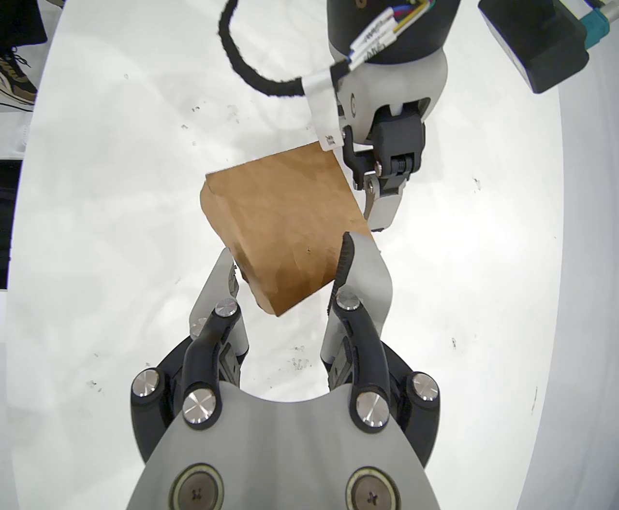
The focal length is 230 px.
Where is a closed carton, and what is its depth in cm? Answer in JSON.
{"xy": [280, 211], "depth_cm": 12.1}
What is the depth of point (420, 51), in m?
0.090
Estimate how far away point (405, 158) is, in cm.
11.8
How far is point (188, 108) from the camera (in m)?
0.215
